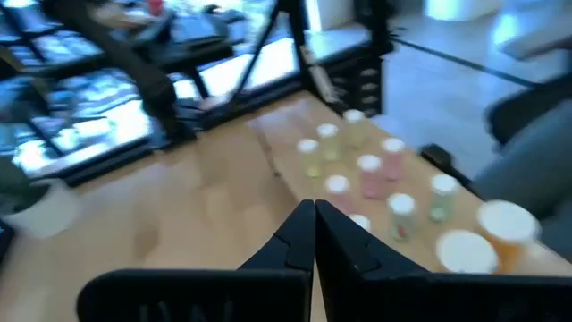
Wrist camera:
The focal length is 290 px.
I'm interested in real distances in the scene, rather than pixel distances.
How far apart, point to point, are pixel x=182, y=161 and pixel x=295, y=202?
Around 31.2 centimeters.
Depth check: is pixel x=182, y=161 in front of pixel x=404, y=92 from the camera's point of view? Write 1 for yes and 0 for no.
1
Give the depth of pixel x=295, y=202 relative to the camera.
That's 49.5 centimeters.
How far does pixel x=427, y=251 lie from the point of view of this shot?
Its depth is about 33.5 centimeters.
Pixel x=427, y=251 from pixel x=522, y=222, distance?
Best guess: 10.1 centimeters.
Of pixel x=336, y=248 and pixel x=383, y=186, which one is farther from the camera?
My answer is pixel x=383, y=186.
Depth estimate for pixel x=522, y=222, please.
I'd say 26.4 centimeters.
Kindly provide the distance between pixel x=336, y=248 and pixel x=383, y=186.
37.1 centimeters or so.
